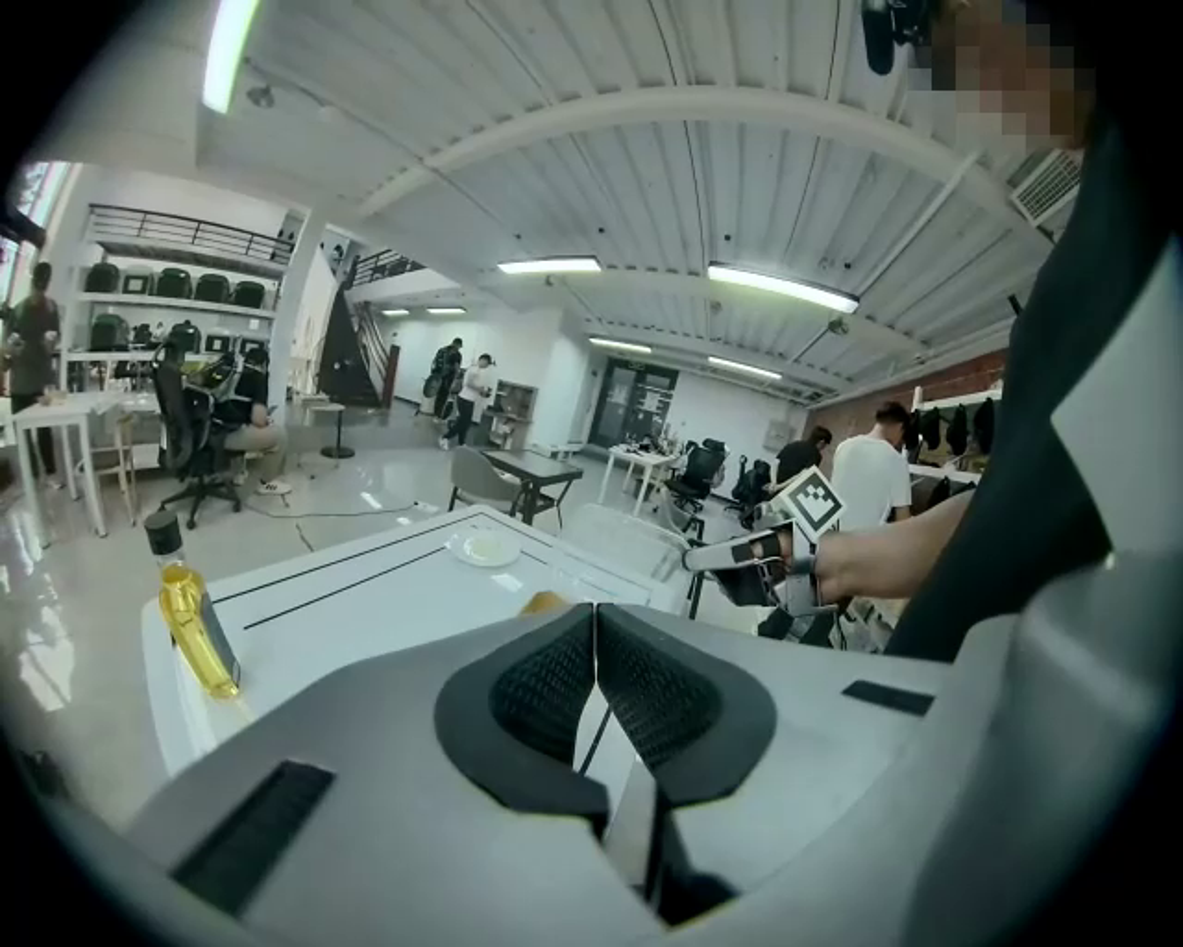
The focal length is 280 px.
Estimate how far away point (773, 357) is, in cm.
431.4
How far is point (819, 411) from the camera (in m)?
4.787
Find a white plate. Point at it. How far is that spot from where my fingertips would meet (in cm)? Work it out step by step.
Where the fingertips would meet: pixel (610, 597), depth ≈ 11.0 cm
White plate: pixel (477, 548), depth ≈ 57.6 cm
Forward = object depth − fingertip depth = 57.6 − 11.0 = 46.6 cm
Right of the fingertips ≈ -25.5 cm
Down from the fingertips ≈ 12.1 cm
Total distance = √(forward² + right² + down²) = √(46.6² + (-25.5)² + 12.1²) = 54.5 cm
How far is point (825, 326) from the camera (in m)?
2.699
